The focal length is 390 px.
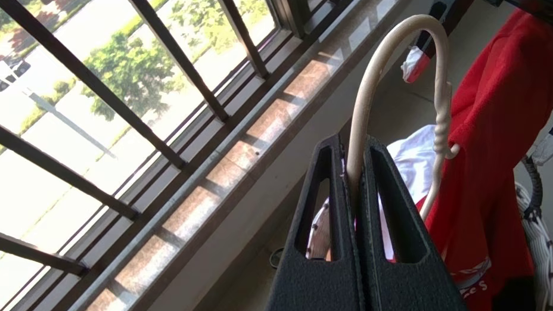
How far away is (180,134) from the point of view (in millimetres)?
811

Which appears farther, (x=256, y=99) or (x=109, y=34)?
(x=256, y=99)

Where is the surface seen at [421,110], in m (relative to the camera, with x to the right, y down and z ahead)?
(0.410, -0.127, 1.056)

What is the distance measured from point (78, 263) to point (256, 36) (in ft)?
1.91

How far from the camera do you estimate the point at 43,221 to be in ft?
2.29

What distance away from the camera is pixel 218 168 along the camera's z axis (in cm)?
84.0

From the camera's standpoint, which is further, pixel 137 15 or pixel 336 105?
pixel 336 105

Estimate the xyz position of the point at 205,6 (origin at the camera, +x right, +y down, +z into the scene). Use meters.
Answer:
(-0.128, -0.276, 0.735)

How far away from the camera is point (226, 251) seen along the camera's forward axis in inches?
34.55

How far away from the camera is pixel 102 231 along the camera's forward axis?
30.43 inches

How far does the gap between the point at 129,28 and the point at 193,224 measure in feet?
1.24

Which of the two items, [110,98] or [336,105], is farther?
[336,105]

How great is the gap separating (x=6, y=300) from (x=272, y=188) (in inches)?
20.51

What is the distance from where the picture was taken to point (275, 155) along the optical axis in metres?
0.85

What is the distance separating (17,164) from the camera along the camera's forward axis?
0.63m

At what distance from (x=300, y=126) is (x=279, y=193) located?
17.4cm

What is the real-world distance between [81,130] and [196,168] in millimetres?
227

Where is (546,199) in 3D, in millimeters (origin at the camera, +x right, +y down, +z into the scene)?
(671, 110, 892)

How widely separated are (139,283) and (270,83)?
0.49m

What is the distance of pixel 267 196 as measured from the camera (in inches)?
35.35

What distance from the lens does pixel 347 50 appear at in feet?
2.93
